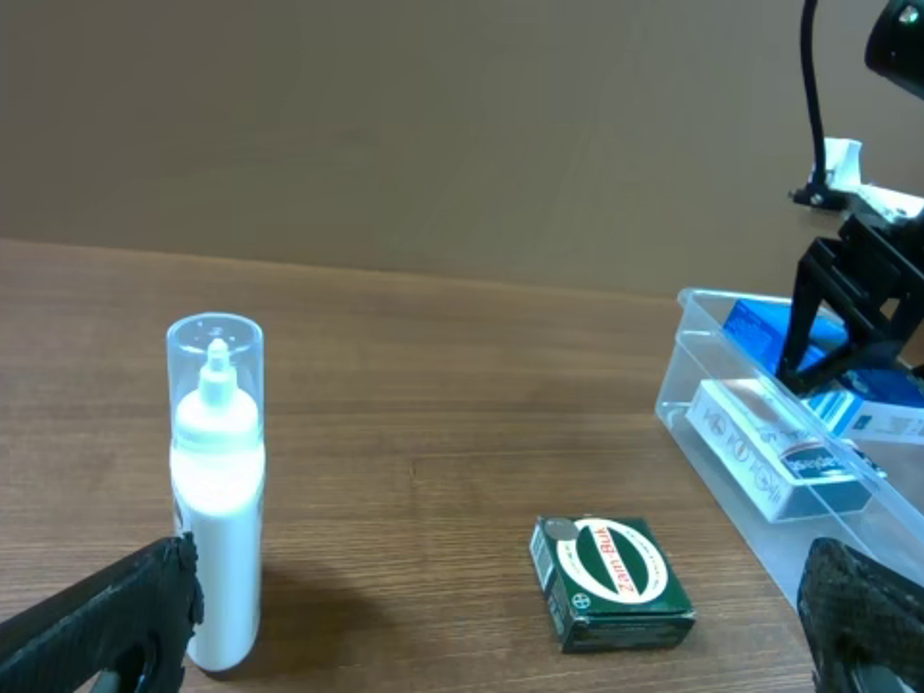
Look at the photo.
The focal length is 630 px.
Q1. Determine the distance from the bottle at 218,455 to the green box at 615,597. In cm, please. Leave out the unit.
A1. 18.5

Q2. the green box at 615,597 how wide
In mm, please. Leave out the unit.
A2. 65

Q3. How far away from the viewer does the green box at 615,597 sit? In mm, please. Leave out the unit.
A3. 287

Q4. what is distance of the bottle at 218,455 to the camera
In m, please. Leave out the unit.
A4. 0.199

